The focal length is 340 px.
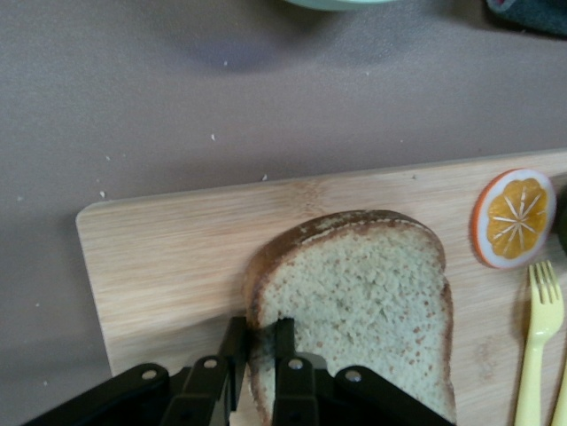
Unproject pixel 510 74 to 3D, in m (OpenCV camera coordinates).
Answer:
(0.129, -0.080, 0.195)

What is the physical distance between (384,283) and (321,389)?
0.066 meters

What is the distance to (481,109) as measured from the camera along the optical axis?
194 millimetres

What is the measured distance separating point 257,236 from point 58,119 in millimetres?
98

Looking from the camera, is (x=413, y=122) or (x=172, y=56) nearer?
(x=172, y=56)

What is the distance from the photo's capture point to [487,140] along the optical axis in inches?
7.86

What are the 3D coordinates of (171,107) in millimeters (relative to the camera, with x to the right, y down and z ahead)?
(-51, -47, 152)

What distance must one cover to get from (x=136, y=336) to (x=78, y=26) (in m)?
0.134

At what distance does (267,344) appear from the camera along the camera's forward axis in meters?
0.152

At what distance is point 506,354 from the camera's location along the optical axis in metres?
0.222

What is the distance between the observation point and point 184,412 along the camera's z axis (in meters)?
0.088

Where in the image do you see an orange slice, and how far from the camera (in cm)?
(514, 218), 19.3 cm

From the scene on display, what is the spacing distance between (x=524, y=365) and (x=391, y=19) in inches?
9.11

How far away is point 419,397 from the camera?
18.0 cm

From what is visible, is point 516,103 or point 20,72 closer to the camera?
point 20,72

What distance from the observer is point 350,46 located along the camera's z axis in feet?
0.546

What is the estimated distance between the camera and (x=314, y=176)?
17.6 centimetres

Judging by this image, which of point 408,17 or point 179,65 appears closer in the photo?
point 179,65

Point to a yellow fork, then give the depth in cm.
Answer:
[541, 338], 21.6 cm
